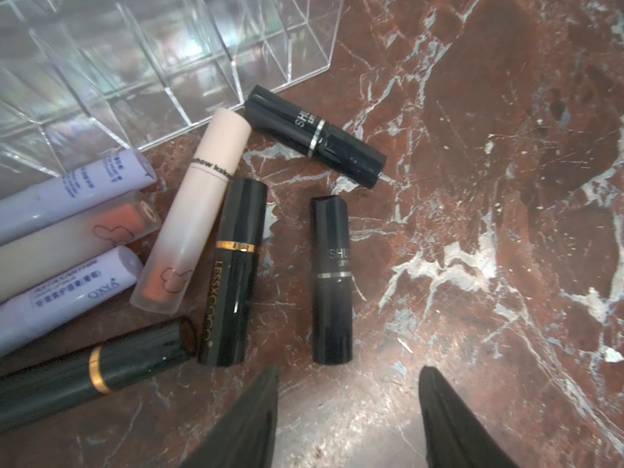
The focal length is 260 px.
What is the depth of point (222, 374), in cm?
12.7
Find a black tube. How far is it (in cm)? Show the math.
Position in the image: (275, 116)
Endpoints: (245, 101), (380, 172)
Size in the image = √((380 - 245)² + (172 - 101)²) = 153 px
Real size ≈ 7.6 cm
Depth = focal length × real size / size in the image = 260 × 7.6 / 153 = 12.9 cm
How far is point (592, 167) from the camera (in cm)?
20.1
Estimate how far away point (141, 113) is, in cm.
13.2
